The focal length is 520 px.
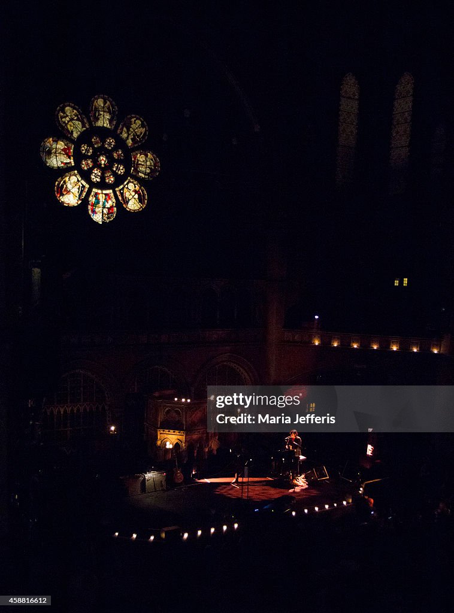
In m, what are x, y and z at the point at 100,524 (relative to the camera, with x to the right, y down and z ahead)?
(-2.78, 4.77, 11.29)

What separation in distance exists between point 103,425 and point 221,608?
38.6 ft

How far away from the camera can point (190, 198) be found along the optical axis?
2073 centimetres

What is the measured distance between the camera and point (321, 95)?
70.4 feet

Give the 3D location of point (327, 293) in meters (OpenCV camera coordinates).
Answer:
(4.29, -0.55, 22.05)

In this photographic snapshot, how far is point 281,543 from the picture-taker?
974 cm

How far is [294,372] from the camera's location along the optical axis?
70.2 ft

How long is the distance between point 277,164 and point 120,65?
281 inches

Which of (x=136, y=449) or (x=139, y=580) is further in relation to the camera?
(x=136, y=449)

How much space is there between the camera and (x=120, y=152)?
784 inches

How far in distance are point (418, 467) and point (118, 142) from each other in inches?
617

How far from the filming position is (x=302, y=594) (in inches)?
331

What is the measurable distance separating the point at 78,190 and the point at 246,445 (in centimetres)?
1141

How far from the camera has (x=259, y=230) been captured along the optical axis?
2188 centimetres

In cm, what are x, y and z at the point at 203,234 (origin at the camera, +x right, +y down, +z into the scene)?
(-97, -294, 2112)

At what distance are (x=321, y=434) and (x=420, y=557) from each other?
11.7 metres

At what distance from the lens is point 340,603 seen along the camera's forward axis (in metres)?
7.88

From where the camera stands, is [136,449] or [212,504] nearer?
[212,504]

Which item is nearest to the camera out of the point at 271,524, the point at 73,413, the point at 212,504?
the point at 271,524

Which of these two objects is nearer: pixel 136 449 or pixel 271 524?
pixel 271 524

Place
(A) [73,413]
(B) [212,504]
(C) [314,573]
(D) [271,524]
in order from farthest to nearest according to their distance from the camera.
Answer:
1. (A) [73,413]
2. (B) [212,504]
3. (D) [271,524]
4. (C) [314,573]

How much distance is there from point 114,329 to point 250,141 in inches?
377

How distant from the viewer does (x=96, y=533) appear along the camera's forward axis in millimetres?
10633
